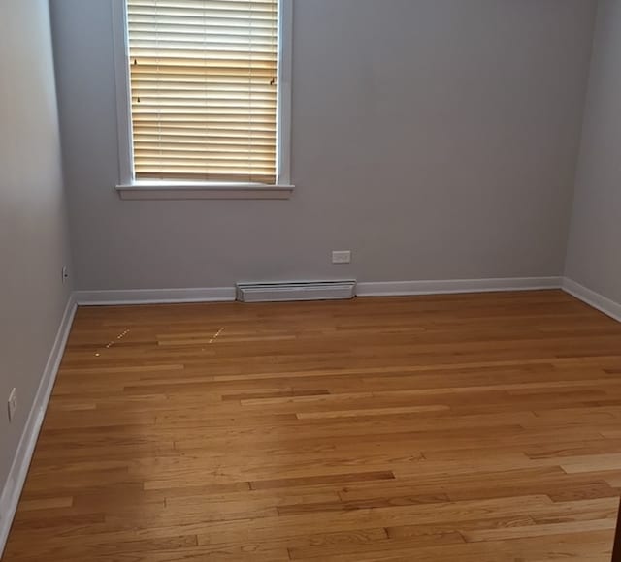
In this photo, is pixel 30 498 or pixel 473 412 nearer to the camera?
pixel 30 498

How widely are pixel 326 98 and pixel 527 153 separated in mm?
1537

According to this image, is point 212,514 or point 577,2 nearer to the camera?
point 212,514

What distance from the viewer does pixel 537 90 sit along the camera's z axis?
4.64 m

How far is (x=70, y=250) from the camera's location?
4.30m

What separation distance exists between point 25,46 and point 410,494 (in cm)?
259

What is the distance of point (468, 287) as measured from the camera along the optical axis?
16.3 feet

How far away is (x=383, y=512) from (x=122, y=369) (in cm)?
172

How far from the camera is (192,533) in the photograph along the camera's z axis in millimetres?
2184

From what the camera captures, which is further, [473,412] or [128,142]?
[128,142]

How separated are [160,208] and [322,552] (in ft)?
9.38

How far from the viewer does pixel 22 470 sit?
243 centimetres

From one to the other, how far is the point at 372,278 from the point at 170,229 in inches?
58.4

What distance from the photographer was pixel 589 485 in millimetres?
2516

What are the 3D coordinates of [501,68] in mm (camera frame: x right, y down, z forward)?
(1317, -1471, 4547)

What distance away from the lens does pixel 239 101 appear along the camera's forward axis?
435cm

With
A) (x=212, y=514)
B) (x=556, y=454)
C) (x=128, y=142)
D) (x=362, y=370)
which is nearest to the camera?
(x=212, y=514)

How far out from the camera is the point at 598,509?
2.37 m

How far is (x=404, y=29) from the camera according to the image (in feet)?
14.3

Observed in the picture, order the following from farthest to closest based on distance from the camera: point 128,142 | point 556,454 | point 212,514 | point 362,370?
1. point 128,142
2. point 362,370
3. point 556,454
4. point 212,514

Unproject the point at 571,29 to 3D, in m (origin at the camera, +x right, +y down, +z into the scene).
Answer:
(1.81, -1.75, 4.56)

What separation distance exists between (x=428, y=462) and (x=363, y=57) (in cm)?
281

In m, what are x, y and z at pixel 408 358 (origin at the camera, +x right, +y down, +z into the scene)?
(0.55, 0.43, 3.71)
